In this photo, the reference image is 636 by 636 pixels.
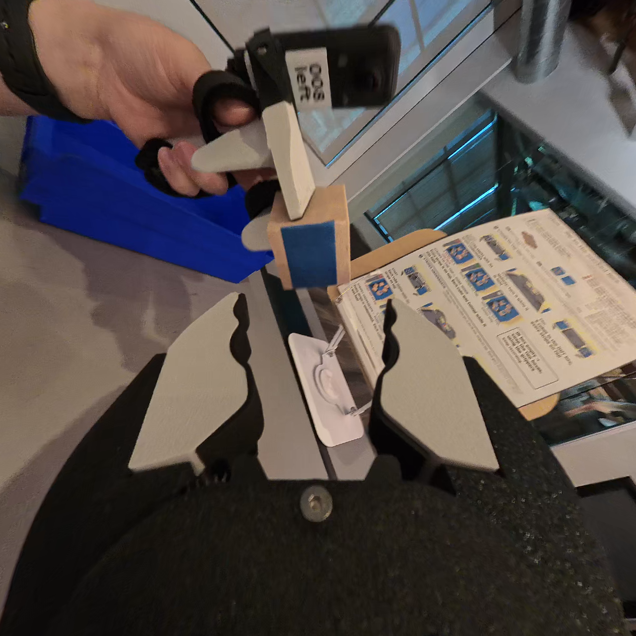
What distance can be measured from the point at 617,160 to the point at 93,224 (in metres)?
3.333

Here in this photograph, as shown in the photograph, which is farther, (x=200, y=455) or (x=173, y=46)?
(x=173, y=46)

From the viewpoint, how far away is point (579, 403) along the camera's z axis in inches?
142.89

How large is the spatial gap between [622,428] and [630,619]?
3.170 meters

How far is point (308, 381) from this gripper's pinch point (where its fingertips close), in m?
0.384

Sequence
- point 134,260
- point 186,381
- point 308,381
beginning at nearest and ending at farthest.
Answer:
1. point 186,381
2. point 134,260
3. point 308,381

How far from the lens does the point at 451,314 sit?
419mm

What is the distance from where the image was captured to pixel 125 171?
0.424 meters

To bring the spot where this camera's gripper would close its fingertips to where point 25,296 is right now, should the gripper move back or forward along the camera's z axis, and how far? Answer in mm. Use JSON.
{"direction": "forward", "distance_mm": 95}

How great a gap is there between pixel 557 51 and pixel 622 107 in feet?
2.402

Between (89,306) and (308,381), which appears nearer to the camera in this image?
(89,306)

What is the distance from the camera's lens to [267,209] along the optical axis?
19.6 cm

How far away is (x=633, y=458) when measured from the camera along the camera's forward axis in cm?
261.2

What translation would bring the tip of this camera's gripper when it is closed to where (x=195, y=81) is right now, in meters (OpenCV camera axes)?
(-0.072, -0.130, 0.015)

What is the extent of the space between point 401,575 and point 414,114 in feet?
12.722

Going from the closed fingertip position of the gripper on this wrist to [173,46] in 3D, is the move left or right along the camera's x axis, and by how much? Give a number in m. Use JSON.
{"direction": "left", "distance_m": 0.084}

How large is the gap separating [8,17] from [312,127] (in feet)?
10.964

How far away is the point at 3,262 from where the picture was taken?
0.783 ft

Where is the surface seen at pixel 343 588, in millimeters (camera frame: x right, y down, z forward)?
(4, 40, 40)

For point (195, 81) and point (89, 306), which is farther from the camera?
point (89, 306)

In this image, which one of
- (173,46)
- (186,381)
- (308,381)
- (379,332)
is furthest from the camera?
(308,381)

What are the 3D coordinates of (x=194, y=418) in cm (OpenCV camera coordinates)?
(-3.1, 2.5, 6.7)

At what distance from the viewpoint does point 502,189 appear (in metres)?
4.667

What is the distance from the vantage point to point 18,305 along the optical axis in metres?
0.231

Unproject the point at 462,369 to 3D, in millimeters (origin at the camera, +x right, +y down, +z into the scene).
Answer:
(45, 16, 84)

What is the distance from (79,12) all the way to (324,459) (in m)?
0.518

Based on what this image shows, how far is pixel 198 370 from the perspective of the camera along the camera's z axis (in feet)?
0.265
